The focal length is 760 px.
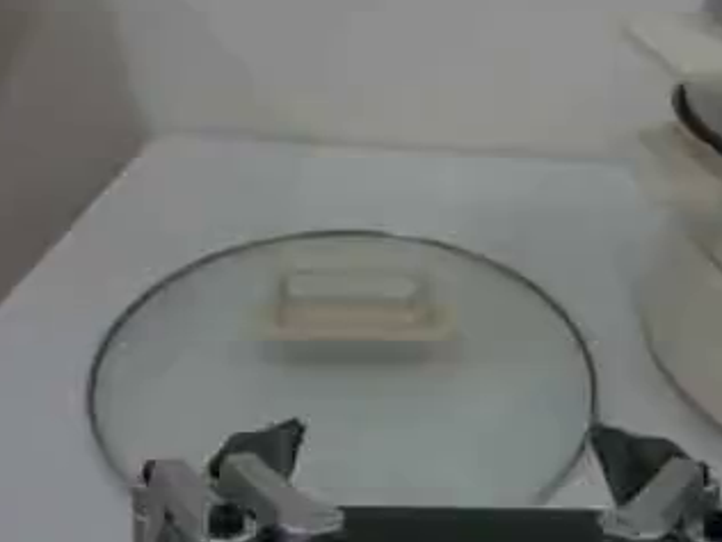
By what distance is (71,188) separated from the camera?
806mm

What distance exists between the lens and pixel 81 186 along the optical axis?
80.3 centimetres

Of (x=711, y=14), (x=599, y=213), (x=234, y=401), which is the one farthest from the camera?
(x=599, y=213)

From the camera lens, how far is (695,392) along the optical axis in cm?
39.6

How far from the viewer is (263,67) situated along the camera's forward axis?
704 mm

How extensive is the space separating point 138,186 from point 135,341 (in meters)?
0.229

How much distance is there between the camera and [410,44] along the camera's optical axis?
26.48 inches

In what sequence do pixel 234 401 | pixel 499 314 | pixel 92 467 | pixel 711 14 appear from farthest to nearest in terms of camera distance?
pixel 499 314, pixel 234 401, pixel 92 467, pixel 711 14

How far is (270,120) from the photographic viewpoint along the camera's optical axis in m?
0.731

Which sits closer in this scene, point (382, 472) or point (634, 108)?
point (382, 472)

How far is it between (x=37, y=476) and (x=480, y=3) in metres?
0.499

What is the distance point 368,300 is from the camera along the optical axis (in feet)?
1.388

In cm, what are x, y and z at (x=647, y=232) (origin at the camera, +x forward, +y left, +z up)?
(57.9, -22.7, 3.1)

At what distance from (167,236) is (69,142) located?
0.270 meters

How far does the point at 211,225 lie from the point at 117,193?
0.103 metres

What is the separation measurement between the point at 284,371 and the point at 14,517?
0.497ft

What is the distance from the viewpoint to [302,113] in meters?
0.724

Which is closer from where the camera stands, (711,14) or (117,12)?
(711,14)

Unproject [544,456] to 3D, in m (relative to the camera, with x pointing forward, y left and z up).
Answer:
(0.383, -0.095, -0.095)

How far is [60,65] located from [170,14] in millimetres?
126

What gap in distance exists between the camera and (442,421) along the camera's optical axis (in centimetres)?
40.5

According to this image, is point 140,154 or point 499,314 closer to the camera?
point 499,314

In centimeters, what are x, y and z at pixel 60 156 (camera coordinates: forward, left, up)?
(78.9, 30.5, 11.7)
